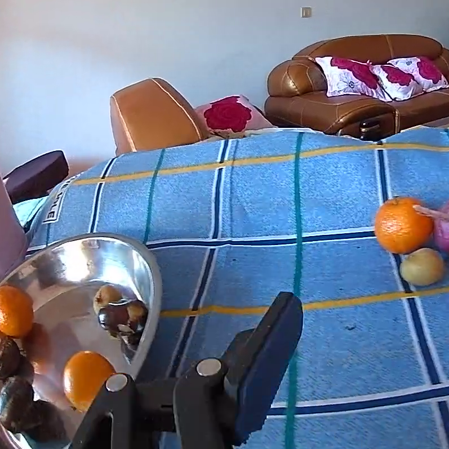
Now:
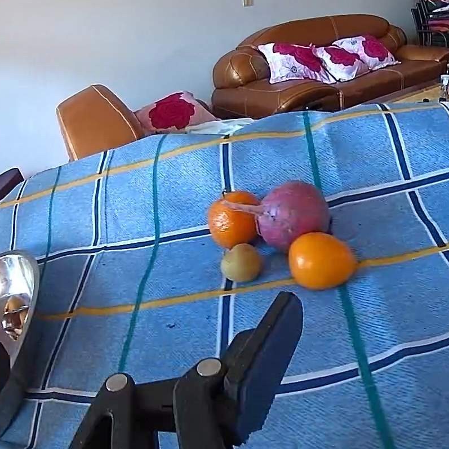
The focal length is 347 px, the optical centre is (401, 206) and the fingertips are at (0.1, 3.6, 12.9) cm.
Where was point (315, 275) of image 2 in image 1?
out of view
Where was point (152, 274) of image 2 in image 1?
[305, 273]
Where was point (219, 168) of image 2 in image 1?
[375, 172]
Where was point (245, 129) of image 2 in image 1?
[396, 138]
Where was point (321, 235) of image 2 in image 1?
out of view
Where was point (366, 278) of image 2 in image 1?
out of view
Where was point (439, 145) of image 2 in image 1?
out of view
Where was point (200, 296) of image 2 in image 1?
[380, 298]
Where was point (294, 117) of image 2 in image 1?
[439, 133]
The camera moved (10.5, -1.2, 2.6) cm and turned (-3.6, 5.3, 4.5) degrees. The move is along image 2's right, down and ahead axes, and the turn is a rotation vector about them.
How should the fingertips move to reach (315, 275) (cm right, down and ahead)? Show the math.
In image 1: out of view, so can't triangulate
Depth by eye ≈ 20.4 cm
Right of the camera ≈ -5.2 cm
Down from the camera ≈ 4.2 cm
Offset = (right, down, depth) − fingertips = (-5.2, 4.2, 20.4) − (0.1, 3.6, 12.9) = (-5.3, 0.6, 7.5) cm
Between the fingers? no
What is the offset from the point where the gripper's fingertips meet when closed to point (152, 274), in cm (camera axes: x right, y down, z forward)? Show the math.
In image 1: (305, 273)
Lens distortion: too large to triangulate
Depth by eye ≈ 21.7 cm
Right of the camera ≈ -19.5 cm
Down from the camera ≈ 5.3 cm
Offset = (right, down, depth) − fingertips = (-19.5, 5.3, 21.7) − (0.1, 3.6, 12.9) = (-19.6, 1.7, 8.8) cm
Between the fingers? no
